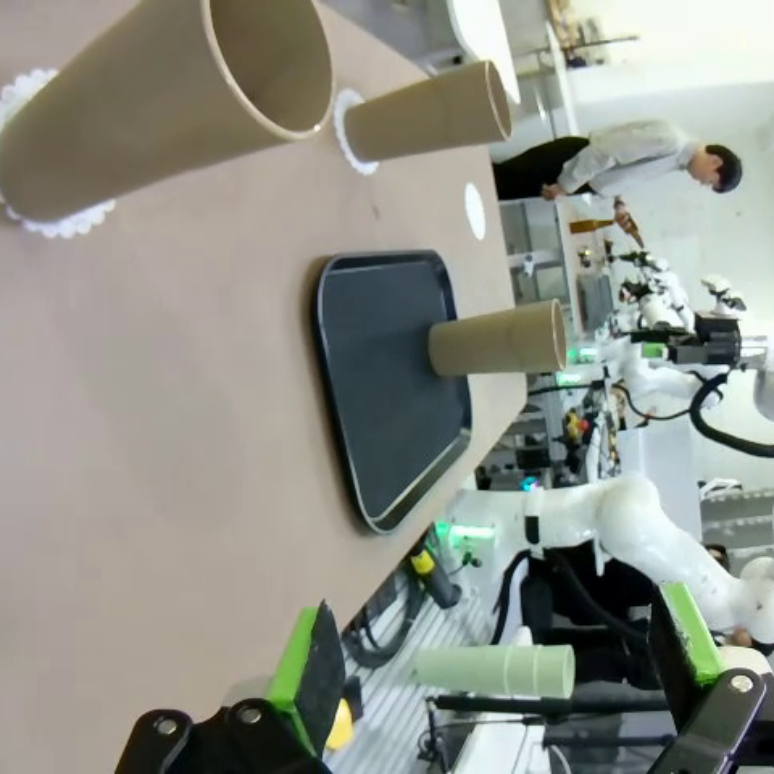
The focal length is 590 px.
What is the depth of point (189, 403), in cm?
33.8
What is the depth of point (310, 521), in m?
0.448
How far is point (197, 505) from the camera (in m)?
0.335
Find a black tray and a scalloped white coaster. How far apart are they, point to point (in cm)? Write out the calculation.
Black tray: at (400, 418), depth ≈ 61.8 cm
Scalloped white coaster: at (28, 84), depth ≈ 21.7 cm
Gap across the image ≈ 24.9 cm
Depth gap = 61.8 − 21.7 = 40.1 cm
Total distance = √(gap across the image² + depth gap²) = √(24.9² + 40.1²) = 47.2 cm
